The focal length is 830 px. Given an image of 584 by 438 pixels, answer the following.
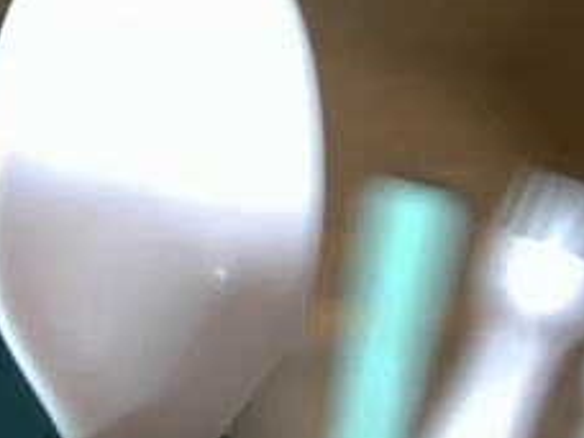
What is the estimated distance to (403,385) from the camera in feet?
1.022

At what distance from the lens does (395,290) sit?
31.8cm

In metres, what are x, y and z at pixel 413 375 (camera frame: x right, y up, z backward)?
(0.041, -0.056, -0.312)

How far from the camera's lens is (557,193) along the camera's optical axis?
31.8cm

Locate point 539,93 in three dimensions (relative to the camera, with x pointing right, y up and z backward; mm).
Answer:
(88, 46, -327)

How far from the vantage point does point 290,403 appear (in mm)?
315

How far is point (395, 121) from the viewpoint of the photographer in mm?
332

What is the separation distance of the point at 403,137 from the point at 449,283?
0.058 m

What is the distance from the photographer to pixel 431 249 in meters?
0.320

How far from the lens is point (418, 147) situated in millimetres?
329

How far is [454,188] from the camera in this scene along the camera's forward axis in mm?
323

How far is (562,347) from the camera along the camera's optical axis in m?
0.308

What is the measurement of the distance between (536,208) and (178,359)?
0.249 meters

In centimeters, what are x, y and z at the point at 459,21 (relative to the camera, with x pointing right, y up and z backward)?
(6.3, 7.6, -33.7)

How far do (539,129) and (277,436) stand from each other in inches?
5.81
